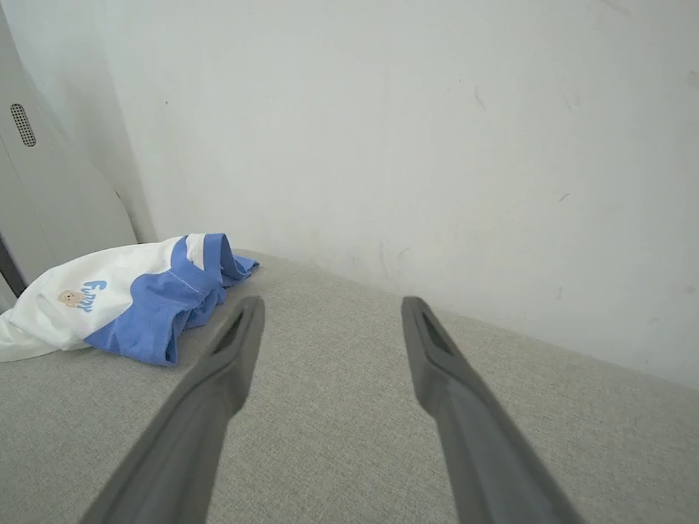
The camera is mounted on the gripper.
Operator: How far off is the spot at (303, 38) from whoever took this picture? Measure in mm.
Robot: 552 millimetres
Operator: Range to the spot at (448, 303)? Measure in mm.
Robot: 577 millimetres
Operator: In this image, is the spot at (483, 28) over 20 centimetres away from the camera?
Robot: yes
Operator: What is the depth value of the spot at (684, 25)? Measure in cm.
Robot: 33.3 centimetres
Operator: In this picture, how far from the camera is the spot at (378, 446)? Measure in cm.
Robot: 23.6 centimetres
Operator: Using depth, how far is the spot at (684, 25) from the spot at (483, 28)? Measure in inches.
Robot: 7.3 inches
